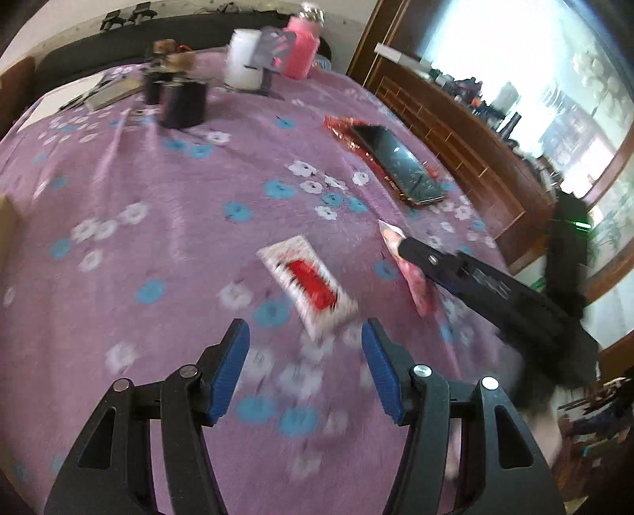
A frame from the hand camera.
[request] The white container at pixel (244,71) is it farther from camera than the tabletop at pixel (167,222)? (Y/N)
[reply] Y
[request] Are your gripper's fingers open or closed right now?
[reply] Open
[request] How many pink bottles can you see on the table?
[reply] There is one pink bottle.
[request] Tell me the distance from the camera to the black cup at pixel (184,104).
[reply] 8.1 inches
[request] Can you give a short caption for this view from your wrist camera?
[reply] A gripper with blue-tipped fingers hovers over a cluttered table covered in a purple floral cloth.
